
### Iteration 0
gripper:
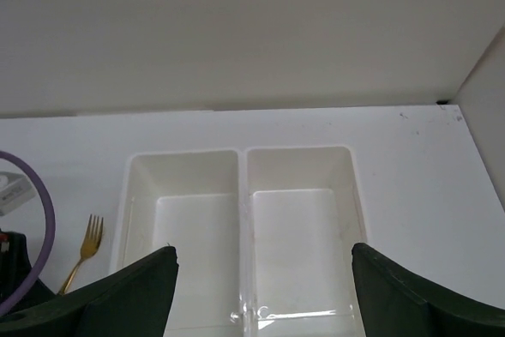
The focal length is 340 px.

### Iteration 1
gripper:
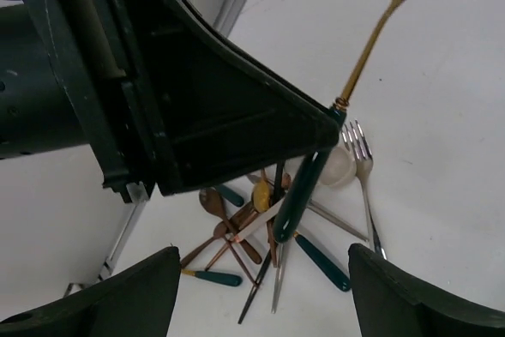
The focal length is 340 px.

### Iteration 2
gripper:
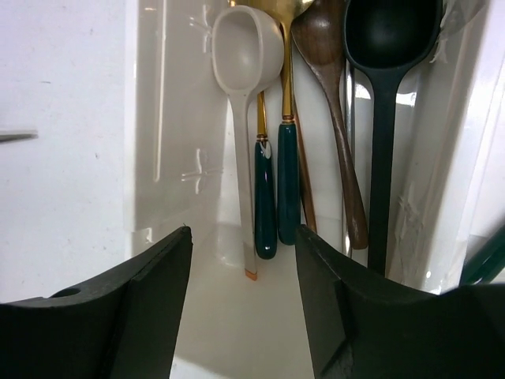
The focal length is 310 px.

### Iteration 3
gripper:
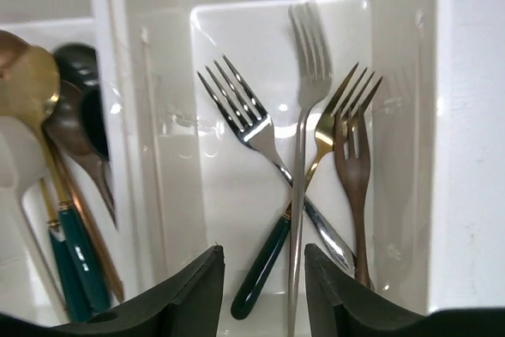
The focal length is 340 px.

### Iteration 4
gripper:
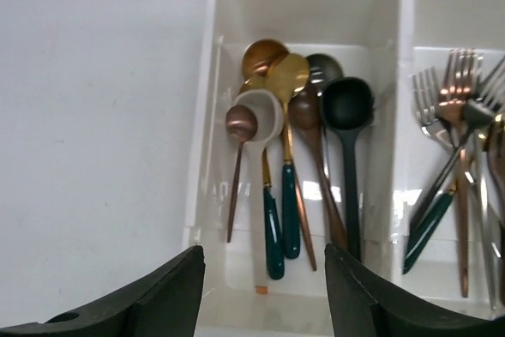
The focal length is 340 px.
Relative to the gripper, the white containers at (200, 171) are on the left.
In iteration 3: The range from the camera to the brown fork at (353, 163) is 229 mm.
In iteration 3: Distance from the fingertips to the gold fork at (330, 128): 112 mm.
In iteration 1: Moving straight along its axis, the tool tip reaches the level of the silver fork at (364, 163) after 194 mm.
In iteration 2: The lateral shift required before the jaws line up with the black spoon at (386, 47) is 73 mm to the right.
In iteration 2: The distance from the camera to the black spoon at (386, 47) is 156 mm.
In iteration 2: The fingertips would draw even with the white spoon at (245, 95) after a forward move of 77 mm.
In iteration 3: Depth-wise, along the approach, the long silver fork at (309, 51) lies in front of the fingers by 142 mm.
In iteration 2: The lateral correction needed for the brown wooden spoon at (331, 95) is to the right.
